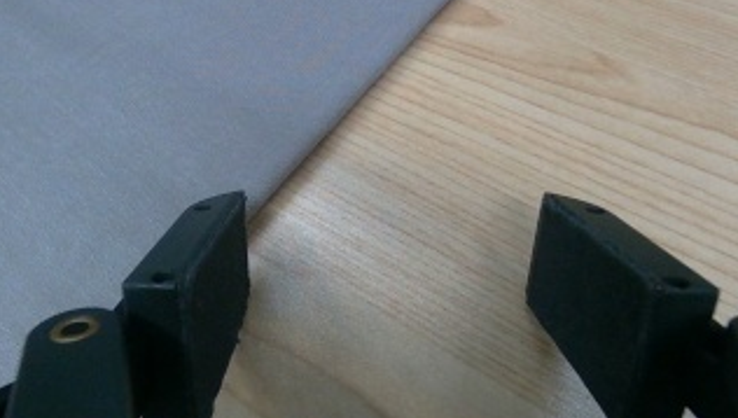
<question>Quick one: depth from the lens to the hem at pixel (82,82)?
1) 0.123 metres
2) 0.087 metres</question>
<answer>1)</answer>
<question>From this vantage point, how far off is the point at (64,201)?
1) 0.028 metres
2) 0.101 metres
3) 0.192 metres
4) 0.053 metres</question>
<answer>2)</answer>
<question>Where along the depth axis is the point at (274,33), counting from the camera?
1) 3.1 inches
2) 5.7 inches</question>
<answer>2)</answer>
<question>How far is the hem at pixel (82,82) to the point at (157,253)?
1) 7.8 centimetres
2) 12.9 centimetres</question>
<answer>1)</answer>
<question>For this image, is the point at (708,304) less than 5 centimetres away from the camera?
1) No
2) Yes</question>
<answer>1)</answer>
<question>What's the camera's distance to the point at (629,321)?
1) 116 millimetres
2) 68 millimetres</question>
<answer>2)</answer>
